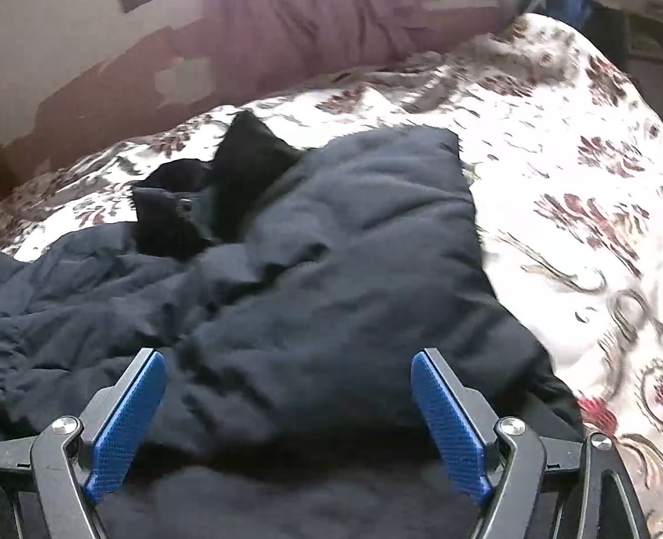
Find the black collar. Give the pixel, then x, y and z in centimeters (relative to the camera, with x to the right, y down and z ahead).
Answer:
(219, 181), at (-12.3, -9.9, 37.5)

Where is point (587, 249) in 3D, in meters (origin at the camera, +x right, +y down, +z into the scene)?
(0.234, -0.016, 0.260)

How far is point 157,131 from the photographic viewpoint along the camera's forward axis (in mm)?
1042

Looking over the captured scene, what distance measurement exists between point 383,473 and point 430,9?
3.934 feet

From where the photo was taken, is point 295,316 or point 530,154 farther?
point 530,154

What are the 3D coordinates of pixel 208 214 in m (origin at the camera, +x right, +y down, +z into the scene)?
(-0.139, -0.063, 0.384)

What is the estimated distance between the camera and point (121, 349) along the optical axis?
25.5 cm

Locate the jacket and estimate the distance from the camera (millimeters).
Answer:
(312, 285), 215 millimeters

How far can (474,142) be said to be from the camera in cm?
47.9

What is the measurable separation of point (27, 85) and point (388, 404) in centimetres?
149.6

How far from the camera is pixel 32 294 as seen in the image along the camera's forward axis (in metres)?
0.315

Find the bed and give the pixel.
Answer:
(600, 192)

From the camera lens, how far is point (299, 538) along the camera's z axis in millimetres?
127

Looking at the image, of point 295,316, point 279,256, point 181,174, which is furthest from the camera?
point 181,174

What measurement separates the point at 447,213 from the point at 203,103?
105.8 cm

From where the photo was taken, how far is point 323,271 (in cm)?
21.7

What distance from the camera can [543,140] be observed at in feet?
1.699

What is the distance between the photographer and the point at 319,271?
21.9 centimetres

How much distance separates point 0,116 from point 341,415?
1.602 meters
